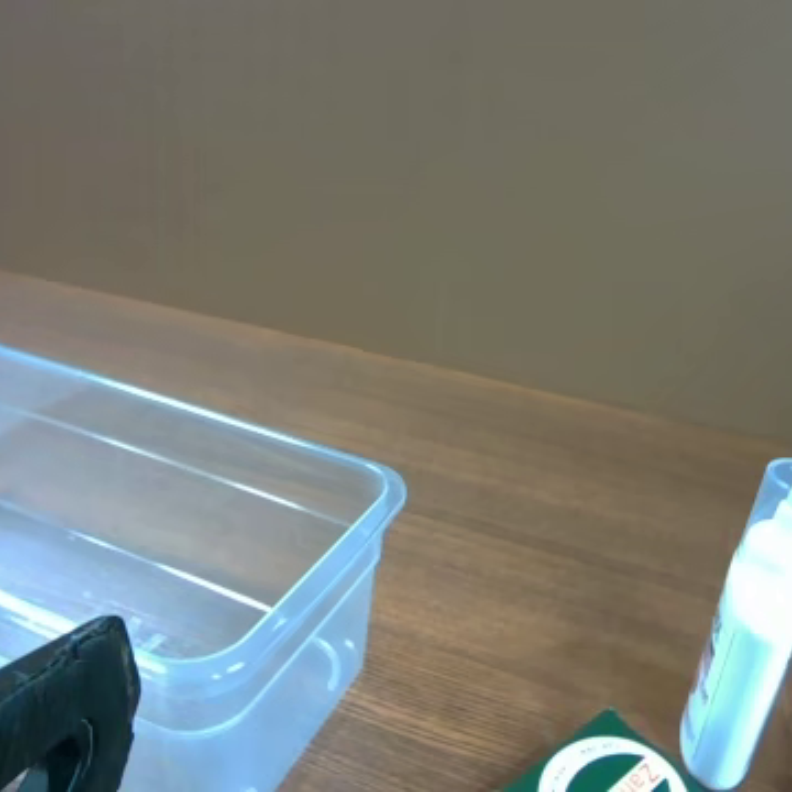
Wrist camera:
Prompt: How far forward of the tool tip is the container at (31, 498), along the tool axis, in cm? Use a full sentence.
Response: Projected onto the approach axis, the distance from the fingertips to the container at (31, 498) comes to 26.4 cm.

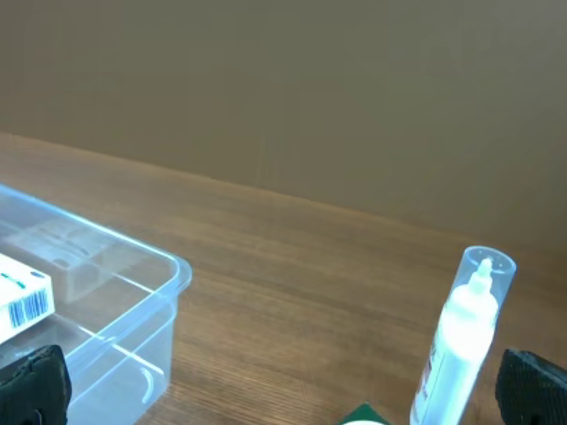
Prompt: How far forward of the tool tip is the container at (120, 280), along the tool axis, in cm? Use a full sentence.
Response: Projected onto the approach axis, the distance from the fingertips to the container at (120, 280) comes to 22.0 cm.

